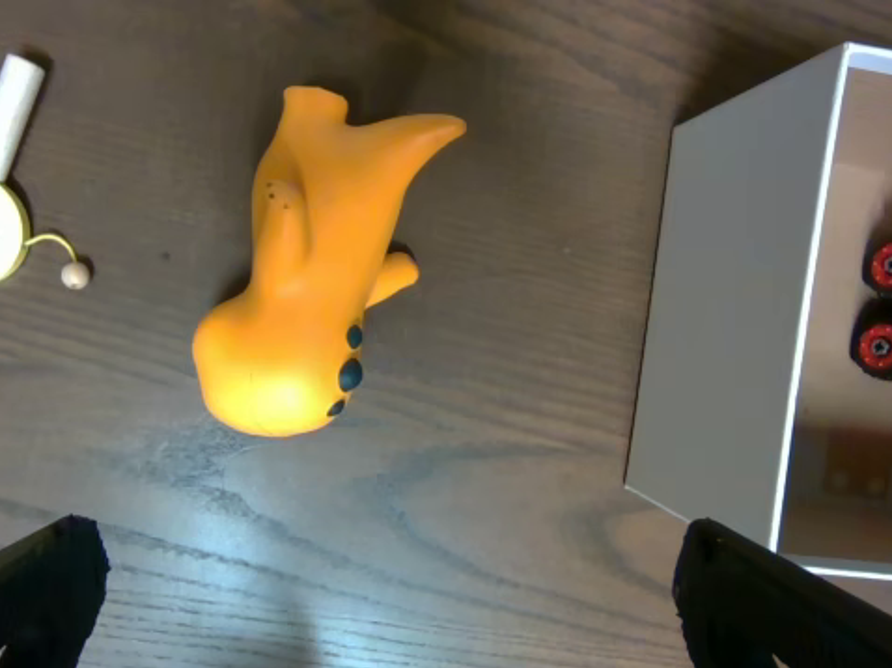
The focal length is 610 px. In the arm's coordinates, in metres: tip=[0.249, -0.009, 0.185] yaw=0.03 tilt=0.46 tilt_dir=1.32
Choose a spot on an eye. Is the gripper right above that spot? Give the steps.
Eye: pixel (349, 372)
Spot straight below the gripper: (328, 417)
Offset right in the picture ≈ 0.009 m
Offset up in the picture ≈ 0.018 m
Picture right, in the arm's axes = (cos(yaw), sin(yaw)) = (cos(0.03), sin(0.03)) = (1.000, 0.030)
Picture up, in the arm's axes = (-sin(yaw), cos(yaw)) = (-0.030, 1.000)
Move = offset right · picture right + offset up · picture up = 0.009 · (1.000, 0.030) + 0.018 · (-0.030, 1.000) = (0.008, 0.018) m
New position = tip + move = (0.249, -0.009) + (0.008, 0.018) = (0.257, 0.009) m
Distance to move = √(0.008² + 0.018²) = 0.01970 m
Lined up (within 0.02 m)? 0.01970 < 0.02, so yes
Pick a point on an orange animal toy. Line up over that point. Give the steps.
Orange animal toy: pixel (278, 336)
Spot straight below the gripper: (328, 417)
Offset right in the picture ≈ -0.019 m
Offset up in the picture ≈ 0.032 m
Picture right, in the arm's axes = (cos(yaw), sin(yaw)) = (cos(0.03), sin(0.03)) = (1.000, 0.030)
Picture up, in the arm's axes = (-sin(yaw), cos(yaw)) = (-0.030, 1.000)
Move = offset right · picture right + offset up · picture up = -0.019 · (1.000, 0.030) + 0.032 · (-0.030, 1.000) = (-0.020, 0.031) m
New position = tip + move = (0.249, -0.009) + (-0.020, 0.031) = (0.229, 0.022) m
Distance to move = √((-0.020)² + 0.031²) = 0.037 m
Lined up before moving (within 0.02 m)? 0.037 ≥ 0.02, so no
